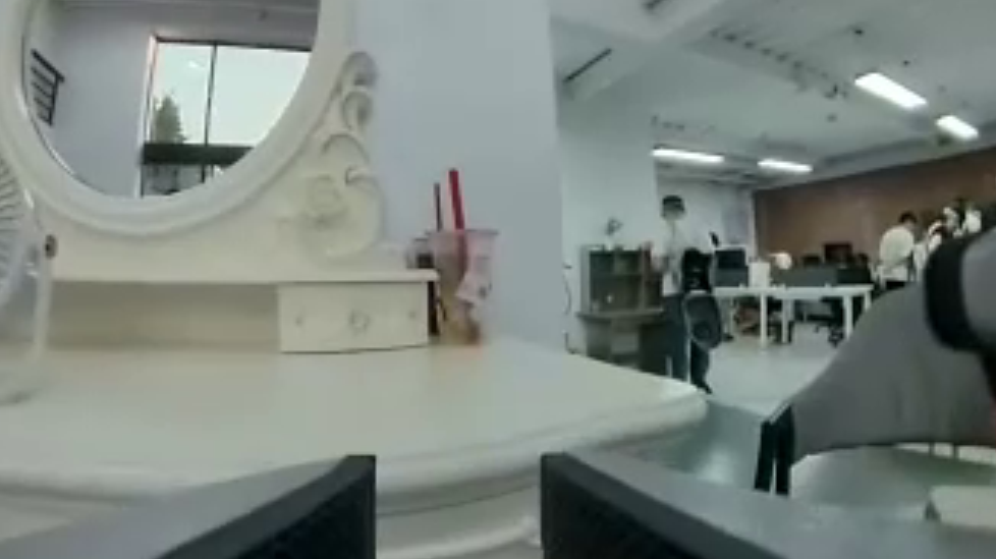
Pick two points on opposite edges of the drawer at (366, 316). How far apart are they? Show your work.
True size ≈ 16.7 cm
Endpoints: (279, 319), (425, 314)
Size in pixels = √((425 − 279)² + (319 − 314)²) = 146 px
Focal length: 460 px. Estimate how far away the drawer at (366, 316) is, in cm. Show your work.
Depth = focal length × true size ÷ size in pixels = 460 × 16.7 ÷ 146 = 52.6 cm
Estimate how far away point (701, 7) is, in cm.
268.1
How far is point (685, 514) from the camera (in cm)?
7.1
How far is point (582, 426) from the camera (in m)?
0.269
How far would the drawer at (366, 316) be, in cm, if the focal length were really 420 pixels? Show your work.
Depth = focal length × true size ÷ size in pixels = 420 × 16.7 ÷ 146 = 48.0 cm
